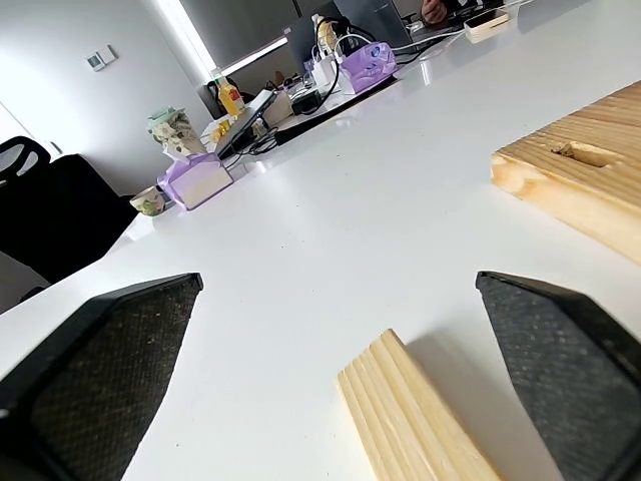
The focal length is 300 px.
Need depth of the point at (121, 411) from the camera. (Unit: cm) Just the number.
6.1
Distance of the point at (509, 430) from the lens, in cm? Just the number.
11.1
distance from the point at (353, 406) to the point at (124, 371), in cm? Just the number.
9.0
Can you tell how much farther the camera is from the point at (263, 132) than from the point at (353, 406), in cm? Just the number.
65.8
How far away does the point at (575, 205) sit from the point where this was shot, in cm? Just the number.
16.1
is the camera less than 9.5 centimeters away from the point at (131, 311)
Yes.
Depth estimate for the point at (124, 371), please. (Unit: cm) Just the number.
6.3
